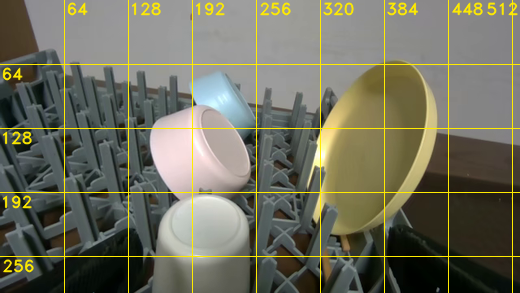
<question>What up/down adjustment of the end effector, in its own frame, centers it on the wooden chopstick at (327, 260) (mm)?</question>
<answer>146 millimeters down</answer>
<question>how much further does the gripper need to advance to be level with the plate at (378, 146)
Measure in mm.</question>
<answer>171 millimeters</answer>
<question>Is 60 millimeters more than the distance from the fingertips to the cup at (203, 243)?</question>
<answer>nope</answer>
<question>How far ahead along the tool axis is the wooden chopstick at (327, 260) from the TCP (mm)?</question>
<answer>116 millimeters</answer>
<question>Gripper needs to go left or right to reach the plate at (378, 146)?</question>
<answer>right</answer>
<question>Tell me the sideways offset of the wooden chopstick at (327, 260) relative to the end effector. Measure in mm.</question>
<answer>66 millimeters to the right</answer>
